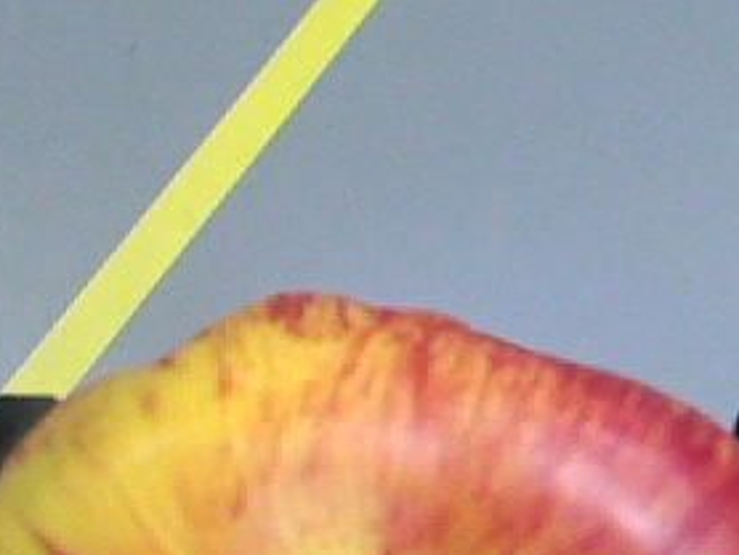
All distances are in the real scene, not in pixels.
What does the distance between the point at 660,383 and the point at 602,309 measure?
88 mm

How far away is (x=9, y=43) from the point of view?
140.9 centimetres

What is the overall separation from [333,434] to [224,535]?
0.033 ft

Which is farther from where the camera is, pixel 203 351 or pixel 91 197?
pixel 91 197

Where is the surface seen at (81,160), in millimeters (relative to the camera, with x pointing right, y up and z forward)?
(-291, 120, 1339)

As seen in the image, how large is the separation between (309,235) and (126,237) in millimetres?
181

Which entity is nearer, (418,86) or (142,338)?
(142,338)

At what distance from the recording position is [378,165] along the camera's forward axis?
1321 mm

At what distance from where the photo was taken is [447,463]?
0.306 ft

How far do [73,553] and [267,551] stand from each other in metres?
0.013

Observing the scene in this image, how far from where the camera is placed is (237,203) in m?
1.314

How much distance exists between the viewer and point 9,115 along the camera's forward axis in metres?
1.370

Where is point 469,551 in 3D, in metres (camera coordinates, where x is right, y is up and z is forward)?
(0.007, -0.019, 0.092)

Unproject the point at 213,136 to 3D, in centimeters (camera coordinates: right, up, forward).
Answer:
(-15.8, 14.5, 134.4)

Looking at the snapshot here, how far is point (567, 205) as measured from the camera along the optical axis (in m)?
1.284

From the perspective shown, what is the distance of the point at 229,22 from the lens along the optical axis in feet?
4.600

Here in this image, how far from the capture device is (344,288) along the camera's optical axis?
1.267 meters

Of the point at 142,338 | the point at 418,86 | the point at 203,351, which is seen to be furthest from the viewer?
the point at 418,86

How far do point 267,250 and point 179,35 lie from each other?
0.278m

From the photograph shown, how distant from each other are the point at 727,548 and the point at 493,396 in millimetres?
19

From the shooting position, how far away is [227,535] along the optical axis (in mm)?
92

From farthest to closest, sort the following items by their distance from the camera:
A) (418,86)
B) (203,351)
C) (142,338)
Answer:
(418,86) > (142,338) > (203,351)
